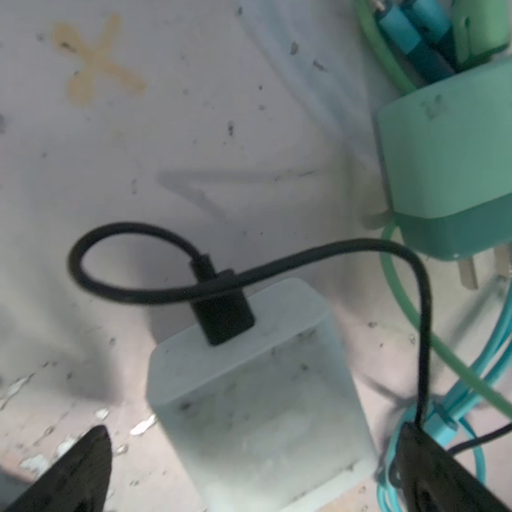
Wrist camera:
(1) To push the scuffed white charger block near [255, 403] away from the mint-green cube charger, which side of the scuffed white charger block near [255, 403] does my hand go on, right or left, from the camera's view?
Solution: right
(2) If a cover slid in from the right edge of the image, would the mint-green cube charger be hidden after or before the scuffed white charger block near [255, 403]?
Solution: before
